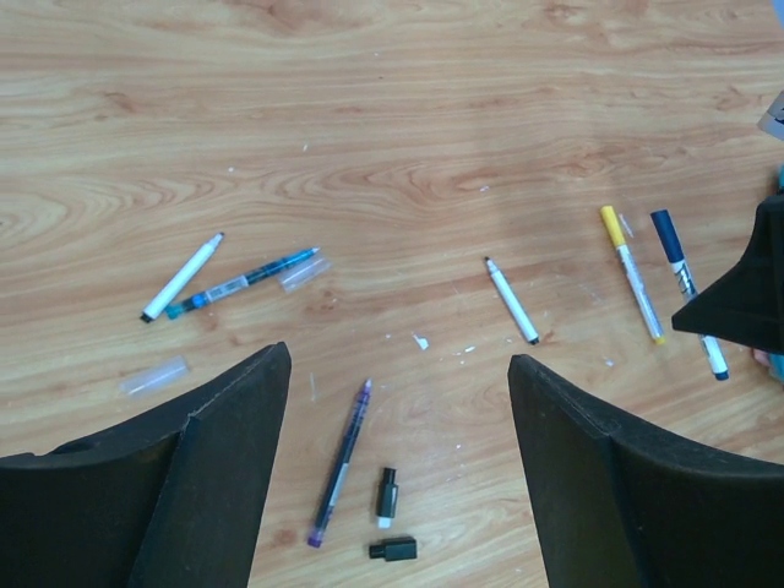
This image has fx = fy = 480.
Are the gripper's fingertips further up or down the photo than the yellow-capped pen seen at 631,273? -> Down
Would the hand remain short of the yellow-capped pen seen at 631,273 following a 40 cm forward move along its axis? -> No
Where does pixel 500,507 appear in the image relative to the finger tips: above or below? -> Below
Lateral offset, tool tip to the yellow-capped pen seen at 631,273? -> 21.7 cm to the right
